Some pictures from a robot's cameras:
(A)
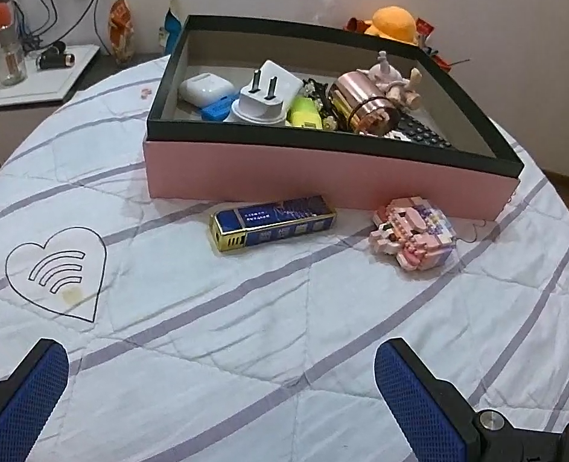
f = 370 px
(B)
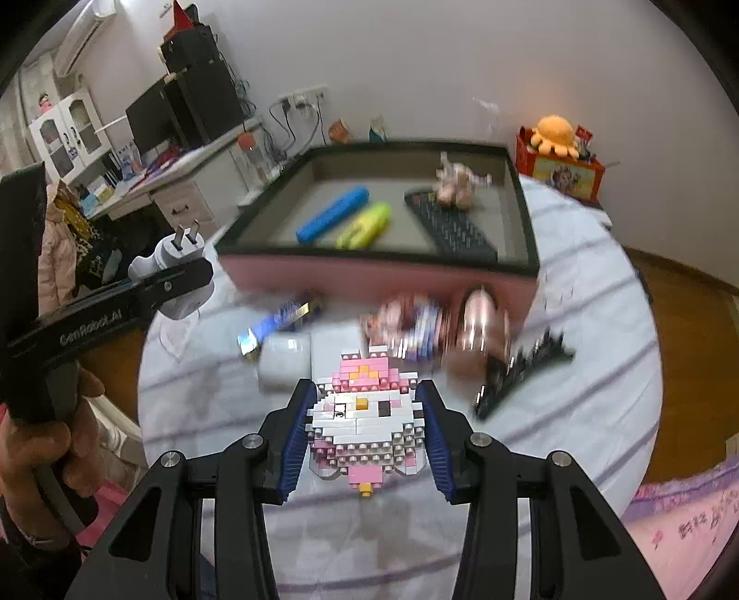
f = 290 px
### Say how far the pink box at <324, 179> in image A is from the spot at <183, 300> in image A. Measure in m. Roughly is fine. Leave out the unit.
0.12

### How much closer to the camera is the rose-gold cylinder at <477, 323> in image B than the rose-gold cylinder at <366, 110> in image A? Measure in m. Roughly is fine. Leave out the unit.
0.12

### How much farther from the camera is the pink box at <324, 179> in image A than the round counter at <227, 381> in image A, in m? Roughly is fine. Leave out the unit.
0.08

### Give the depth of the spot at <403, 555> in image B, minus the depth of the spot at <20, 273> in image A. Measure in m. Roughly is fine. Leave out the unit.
-0.06

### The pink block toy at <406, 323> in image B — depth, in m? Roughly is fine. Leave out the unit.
0.20

